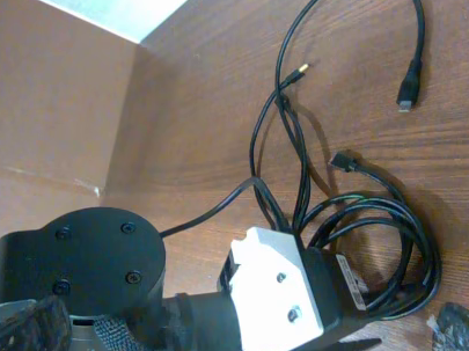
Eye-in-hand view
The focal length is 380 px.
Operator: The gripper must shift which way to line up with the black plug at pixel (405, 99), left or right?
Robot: right
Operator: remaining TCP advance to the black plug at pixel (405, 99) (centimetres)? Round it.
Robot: 24 cm
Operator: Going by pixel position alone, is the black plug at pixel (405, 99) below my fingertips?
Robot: no
